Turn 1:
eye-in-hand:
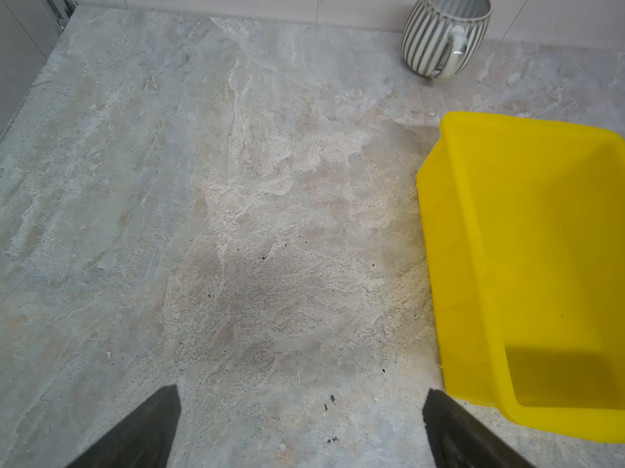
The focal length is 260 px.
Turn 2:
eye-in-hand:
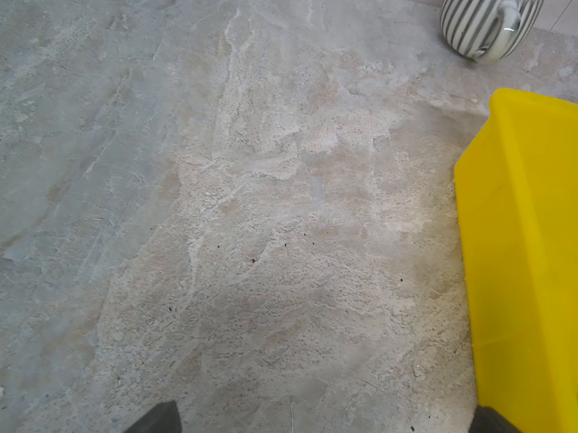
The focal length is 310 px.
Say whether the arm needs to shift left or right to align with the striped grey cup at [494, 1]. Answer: right
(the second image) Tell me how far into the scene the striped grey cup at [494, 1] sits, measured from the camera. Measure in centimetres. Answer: 29.9 centimeters
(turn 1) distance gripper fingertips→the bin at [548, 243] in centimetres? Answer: 31.7 centimeters
